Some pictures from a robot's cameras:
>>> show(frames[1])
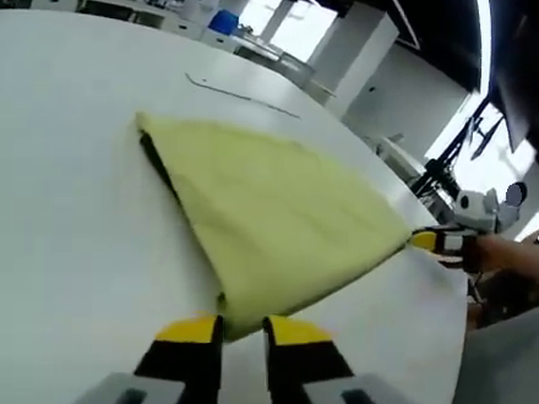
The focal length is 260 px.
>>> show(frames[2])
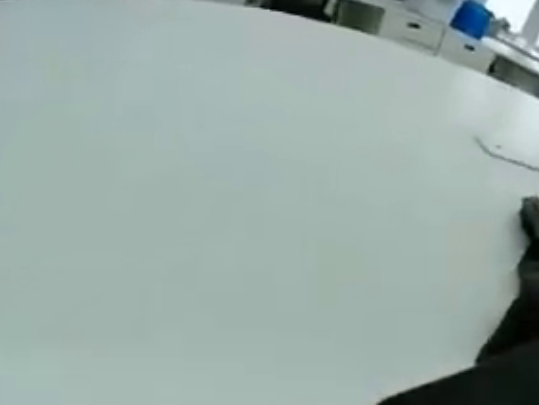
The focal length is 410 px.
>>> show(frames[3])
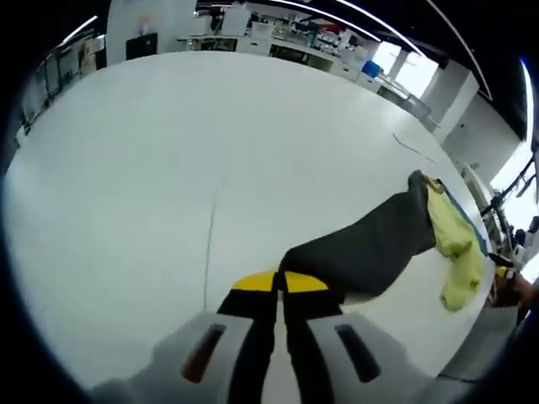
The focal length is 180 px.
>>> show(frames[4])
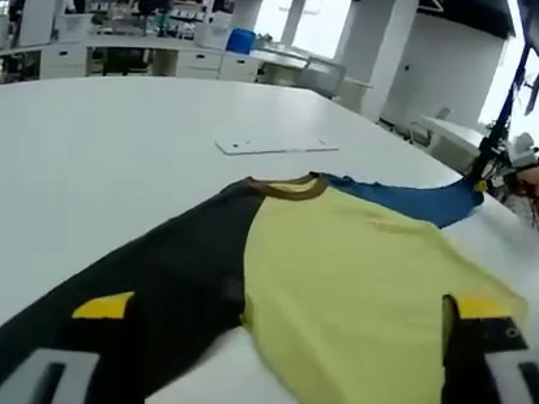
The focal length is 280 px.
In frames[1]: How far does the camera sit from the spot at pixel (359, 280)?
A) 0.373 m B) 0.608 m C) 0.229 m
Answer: C)
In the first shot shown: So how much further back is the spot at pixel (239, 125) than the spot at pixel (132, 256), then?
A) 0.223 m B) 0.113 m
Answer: A)
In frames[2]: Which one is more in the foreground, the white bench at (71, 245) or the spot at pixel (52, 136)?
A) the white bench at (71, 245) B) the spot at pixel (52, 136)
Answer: A)
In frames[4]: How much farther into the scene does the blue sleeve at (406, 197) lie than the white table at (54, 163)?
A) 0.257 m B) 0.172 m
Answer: B)
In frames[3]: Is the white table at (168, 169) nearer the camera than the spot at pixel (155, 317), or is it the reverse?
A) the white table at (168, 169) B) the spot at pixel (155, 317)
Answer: B)
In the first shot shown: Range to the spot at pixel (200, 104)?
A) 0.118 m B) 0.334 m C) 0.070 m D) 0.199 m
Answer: B)
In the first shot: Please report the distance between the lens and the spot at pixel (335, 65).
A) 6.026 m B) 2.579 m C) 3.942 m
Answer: C)
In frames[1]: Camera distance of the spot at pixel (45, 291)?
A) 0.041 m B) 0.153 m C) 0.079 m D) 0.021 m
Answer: C)
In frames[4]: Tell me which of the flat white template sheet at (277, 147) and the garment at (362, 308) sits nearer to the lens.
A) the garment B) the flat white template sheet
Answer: A)
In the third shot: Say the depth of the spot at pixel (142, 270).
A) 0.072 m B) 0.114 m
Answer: B)
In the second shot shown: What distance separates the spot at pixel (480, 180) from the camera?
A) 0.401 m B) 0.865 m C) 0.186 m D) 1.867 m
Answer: A)
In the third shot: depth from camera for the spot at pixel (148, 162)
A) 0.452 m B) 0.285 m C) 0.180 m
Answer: C)
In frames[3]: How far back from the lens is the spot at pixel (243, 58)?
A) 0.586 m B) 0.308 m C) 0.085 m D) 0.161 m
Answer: A)
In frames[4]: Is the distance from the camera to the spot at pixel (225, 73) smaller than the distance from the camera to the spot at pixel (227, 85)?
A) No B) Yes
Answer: A)
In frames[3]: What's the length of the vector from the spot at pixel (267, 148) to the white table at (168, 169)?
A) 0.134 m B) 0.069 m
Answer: A)
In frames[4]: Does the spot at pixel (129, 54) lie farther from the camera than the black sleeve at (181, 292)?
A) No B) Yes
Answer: B)
